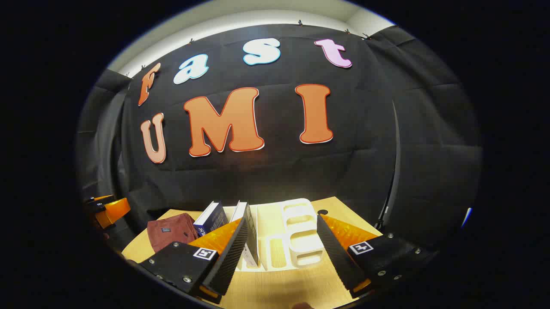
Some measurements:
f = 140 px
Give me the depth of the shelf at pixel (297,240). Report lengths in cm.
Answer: Maybe 30.0 cm.
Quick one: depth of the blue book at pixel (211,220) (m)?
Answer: 0.306 m.
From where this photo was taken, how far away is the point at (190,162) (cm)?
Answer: I'd estimate 57.6 cm.
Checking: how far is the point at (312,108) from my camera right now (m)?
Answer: Approximately 0.550 m.
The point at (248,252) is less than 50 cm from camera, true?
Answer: Yes.
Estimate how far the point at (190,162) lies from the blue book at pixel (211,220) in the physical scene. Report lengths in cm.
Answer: I get 39.6 cm.
